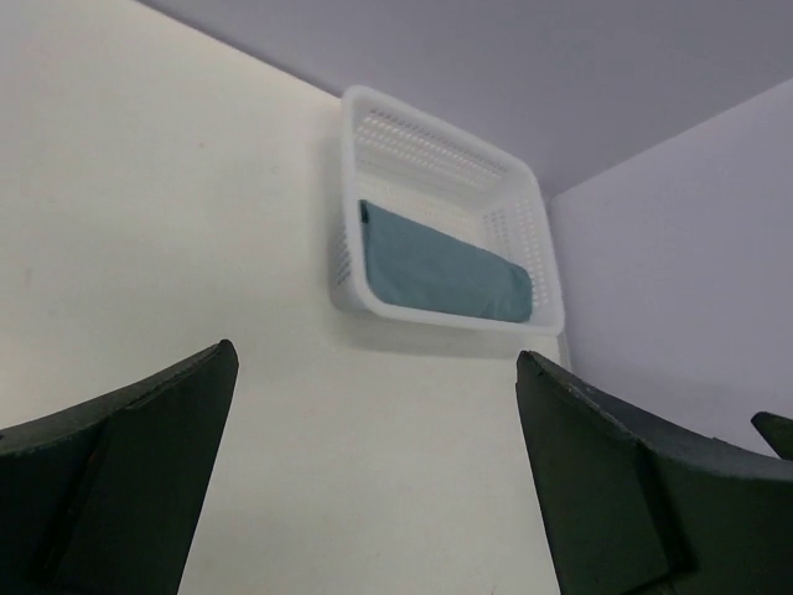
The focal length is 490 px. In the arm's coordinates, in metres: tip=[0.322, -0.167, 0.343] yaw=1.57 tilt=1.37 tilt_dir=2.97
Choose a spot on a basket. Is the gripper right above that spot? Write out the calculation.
Basket: at (373, 304)
Spot straight below the gripper: (117, 450)
Offset right in the picture ≈ 0.175 m
Offset up in the picture ≈ 0.146 m
Picture right, in the arm's axes = (cos(yaw), sin(yaw)) = (cos(1.57), sin(1.57)) = (0.001, 1.000)
Picture up, in the arm's axes = (-sin(yaw), cos(yaw)) = (-1.000, 0.001)
Move = offset right · picture right + offset up · picture up = 0.175 · (0.001, 1.000) + 0.146 · (-1.000, 0.001) = (-0.146, 0.175) m
Target = tip + move = (0.322, -0.167) + (-0.146, 0.175) = (0.176, 0.008) m
Length of the move = √((-0.146)² + 0.175²) = 0.228 m
Lined up (within 0.02 m)? 0.228 ≥ 0.02, so no
